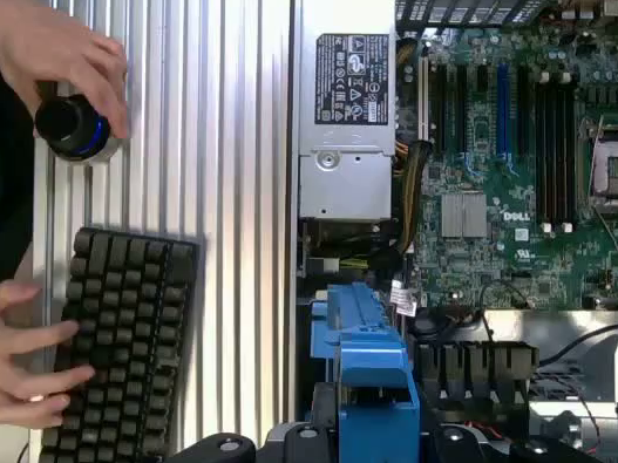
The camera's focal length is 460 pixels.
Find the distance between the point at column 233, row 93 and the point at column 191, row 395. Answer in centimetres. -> 32.1
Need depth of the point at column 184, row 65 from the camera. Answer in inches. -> 19.4
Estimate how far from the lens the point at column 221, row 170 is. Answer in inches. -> 19.3
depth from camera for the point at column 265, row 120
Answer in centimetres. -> 48.8
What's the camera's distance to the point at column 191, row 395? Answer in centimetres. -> 49.1
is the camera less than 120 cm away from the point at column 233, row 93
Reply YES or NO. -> YES
